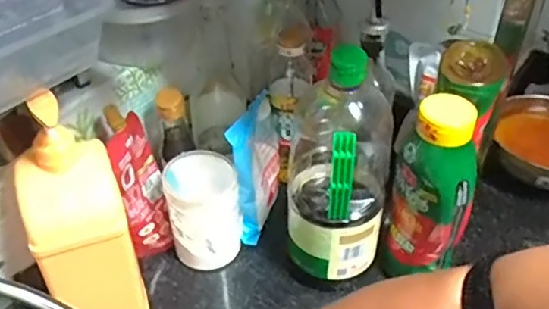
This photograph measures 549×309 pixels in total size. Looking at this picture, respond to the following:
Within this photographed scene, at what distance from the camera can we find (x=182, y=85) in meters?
0.716

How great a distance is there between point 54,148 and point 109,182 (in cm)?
6.2

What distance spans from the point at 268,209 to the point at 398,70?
31.6 cm

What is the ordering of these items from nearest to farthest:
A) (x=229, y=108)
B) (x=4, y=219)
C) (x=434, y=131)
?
(x=434, y=131) → (x=4, y=219) → (x=229, y=108)

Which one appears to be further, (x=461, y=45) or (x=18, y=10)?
(x=461, y=45)

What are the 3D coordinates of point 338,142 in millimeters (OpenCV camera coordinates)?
(60, -11, 536)

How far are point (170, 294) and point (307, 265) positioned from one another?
0.164 m

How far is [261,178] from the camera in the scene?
717 millimetres

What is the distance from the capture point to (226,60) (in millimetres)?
680

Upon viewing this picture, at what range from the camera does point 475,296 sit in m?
0.334

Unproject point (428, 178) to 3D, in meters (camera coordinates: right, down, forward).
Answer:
(0.152, 0.024, 0.565)

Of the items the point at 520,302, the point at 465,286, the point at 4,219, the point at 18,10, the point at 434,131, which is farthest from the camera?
the point at 4,219

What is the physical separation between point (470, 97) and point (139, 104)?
379 millimetres

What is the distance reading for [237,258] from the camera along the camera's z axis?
716 mm

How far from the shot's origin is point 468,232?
74.2 cm

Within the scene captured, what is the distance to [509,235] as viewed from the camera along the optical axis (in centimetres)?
73.9

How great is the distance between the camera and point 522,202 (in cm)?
77.9

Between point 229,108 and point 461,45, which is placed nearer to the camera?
point 461,45

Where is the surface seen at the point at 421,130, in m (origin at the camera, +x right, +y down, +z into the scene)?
(0.141, -0.023, 0.549)

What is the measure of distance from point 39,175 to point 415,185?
361mm

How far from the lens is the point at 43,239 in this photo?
50.3cm

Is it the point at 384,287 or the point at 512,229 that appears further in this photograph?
the point at 512,229

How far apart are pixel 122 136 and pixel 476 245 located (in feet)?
1.508
